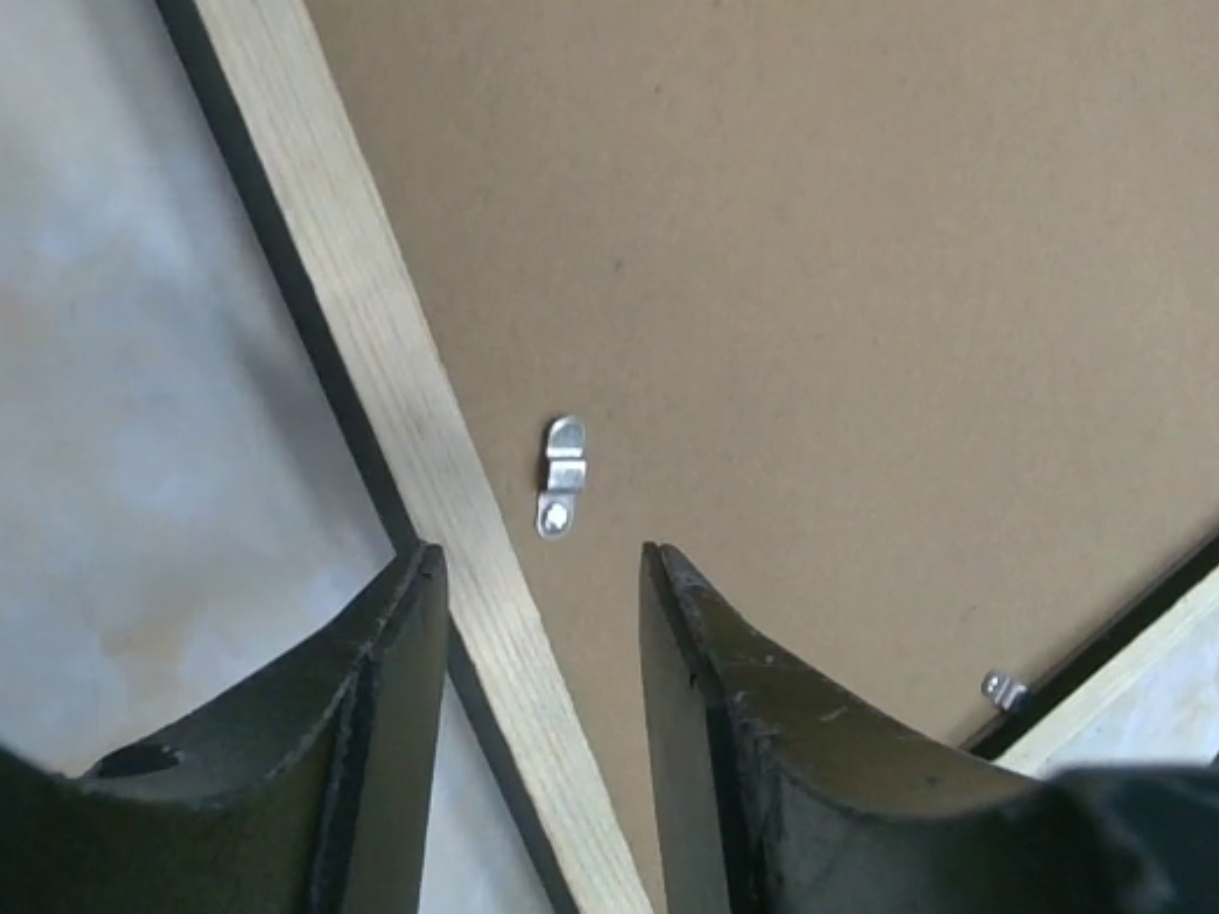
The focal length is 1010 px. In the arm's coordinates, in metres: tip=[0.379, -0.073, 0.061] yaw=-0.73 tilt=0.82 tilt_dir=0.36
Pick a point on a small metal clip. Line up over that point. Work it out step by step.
Small metal clip: pixel (562, 488)
Where the gripper would land: (450, 519)
Error right in the image: about 0.023 m
Error up in the image: about 0.003 m
Image right, in the arm's axes = (cos(yaw), sin(yaw)) = (cos(-0.73), sin(-0.73)) = (0.745, -0.667)
Image up, in the arm's axes = (-sin(yaw), cos(yaw)) = (0.667, 0.745)
Move = error right * image right + error up * image up = 0.023 * (0.745, -0.667) + 0.003 * (0.667, 0.745) = (0.019, -0.013) m
Goal = tip + move = (0.379, -0.073) + (0.019, -0.013) = (0.398, -0.086) m
Distance to move = sqrt(0.019^2 + (-0.013)^2) = 0.023 m
Lined up already (within 0.02 m)? 0.023 >= 0.02, so no
